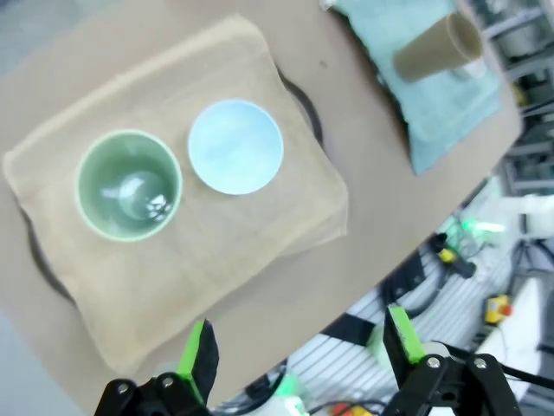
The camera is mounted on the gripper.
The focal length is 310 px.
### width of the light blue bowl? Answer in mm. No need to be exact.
112

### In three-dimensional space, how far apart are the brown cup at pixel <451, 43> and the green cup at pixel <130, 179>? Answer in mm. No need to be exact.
487

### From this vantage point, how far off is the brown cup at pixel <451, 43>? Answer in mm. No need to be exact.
367

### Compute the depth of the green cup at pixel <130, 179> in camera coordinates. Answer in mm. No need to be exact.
362

